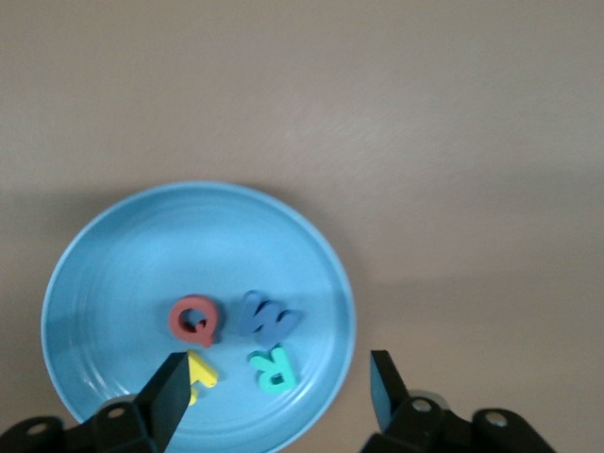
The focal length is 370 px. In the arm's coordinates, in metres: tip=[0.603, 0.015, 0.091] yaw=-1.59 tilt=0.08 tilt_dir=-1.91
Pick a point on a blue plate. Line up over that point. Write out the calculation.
Blue plate: at (221, 241)
Going straight down, the gripper lands at: (277, 295)
Offset right in the picture ≈ -0.037 m
Offset up in the picture ≈ 0.039 m
Picture right, in the arm's axes = (cos(yaw), sin(yaw)) = (cos(-1.59), sin(-1.59)) = (-0.019, -1.000)
Picture up, in the arm's axes = (-sin(yaw), cos(yaw)) = (1.000, -0.019)
Move = offset right × picture right + offset up × picture up = -0.037 × (-0.019, -1.000) + 0.039 × (1.000, -0.019) = (0.040, 0.036) m
New position = tip + move = (0.603, 0.015) + (0.040, 0.036) = (0.643, 0.051) m
Distance to move = √(0.040² + 0.036²) = 0.054 m
Lined up before moving (within 0.02 m)? 0.054 ≥ 0.02, so no
